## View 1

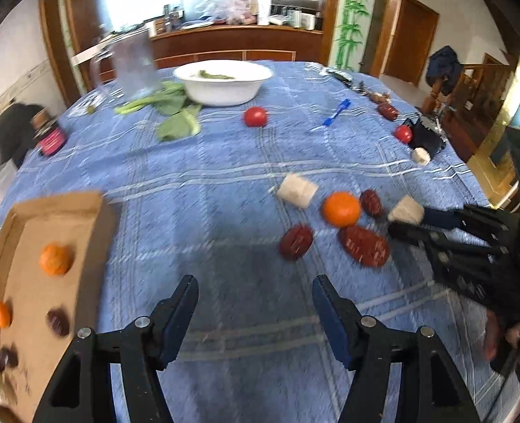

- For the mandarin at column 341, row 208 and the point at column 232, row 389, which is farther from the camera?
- The mandarin at column 341, row 208
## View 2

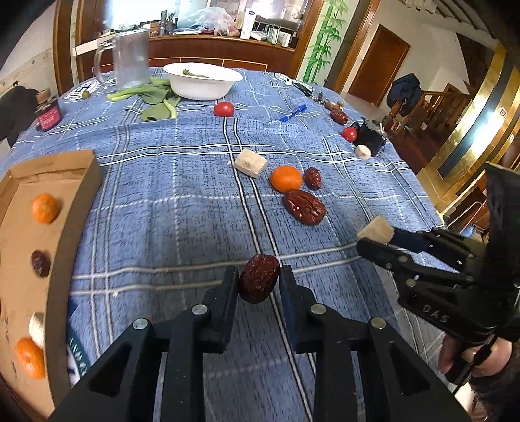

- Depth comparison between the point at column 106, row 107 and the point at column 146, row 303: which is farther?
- The point at column 106, row 107
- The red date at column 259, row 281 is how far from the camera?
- 0.109 meters
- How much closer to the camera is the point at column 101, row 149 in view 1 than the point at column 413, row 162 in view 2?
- 1.687 meters
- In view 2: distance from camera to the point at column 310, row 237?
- 0.192 meters
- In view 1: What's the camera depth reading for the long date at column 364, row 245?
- 0.154 meters
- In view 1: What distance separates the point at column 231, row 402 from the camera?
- 0.099 meters
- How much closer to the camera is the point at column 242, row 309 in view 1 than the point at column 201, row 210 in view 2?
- 0.040 meters
